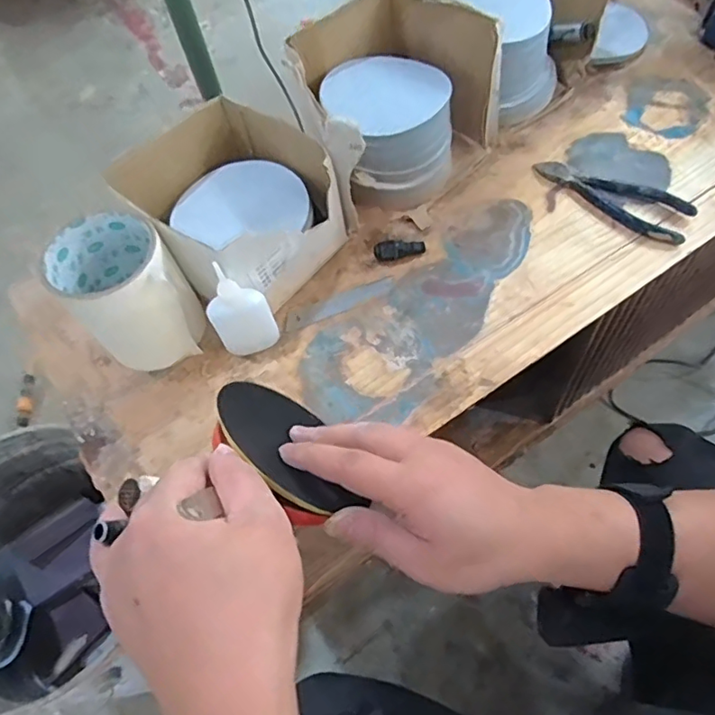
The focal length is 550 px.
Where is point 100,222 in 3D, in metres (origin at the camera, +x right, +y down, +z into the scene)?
(-0.194, -0.102, 0.444)

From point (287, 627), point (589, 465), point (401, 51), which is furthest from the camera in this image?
point (589, 465)

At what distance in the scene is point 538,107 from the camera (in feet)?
1.918

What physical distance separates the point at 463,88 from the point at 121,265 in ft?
1.190

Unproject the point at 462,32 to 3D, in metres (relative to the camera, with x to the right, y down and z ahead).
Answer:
(0.097, -0.290, 0.504)

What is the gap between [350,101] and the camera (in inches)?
20.05

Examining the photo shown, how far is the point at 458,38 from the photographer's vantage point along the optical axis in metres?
0.511

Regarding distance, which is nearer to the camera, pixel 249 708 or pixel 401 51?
pixel 249 708

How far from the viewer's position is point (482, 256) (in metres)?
0.504

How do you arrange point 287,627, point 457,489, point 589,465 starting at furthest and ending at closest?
point 589,465 → point 457,489 → point 287,627

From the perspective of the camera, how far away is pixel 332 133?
441 millimetres

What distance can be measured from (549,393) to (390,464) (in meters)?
0.512

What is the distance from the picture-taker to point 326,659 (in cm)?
79.6

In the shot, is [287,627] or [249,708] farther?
[287,627]

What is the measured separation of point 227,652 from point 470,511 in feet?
0.474

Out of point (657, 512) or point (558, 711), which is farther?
point (558, 711)

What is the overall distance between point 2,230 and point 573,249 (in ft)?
4.320

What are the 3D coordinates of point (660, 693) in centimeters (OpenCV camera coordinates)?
(32.2, 35.7, 53.4)

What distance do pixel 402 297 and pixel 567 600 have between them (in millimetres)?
278

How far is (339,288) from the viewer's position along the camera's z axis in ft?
1.651

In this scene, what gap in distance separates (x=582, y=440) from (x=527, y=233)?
21.19 inches

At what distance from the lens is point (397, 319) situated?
47.9cm

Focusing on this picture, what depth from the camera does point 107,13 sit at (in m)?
1.825
